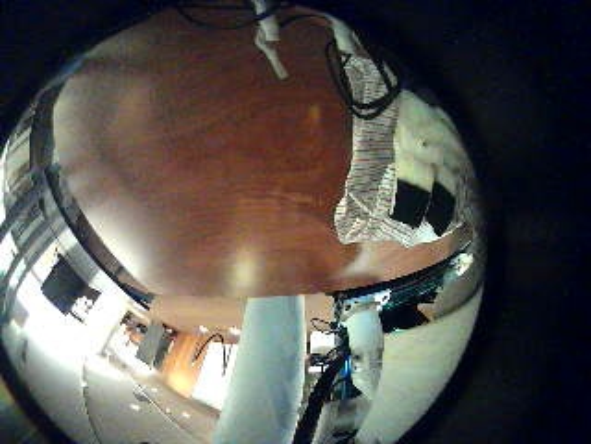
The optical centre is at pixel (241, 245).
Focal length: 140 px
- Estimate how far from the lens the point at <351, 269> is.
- Depth: 5.5 inches.
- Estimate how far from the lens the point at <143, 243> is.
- Depth: 7.4 inches.
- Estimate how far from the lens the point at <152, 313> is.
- Depth: 145.7 inches.
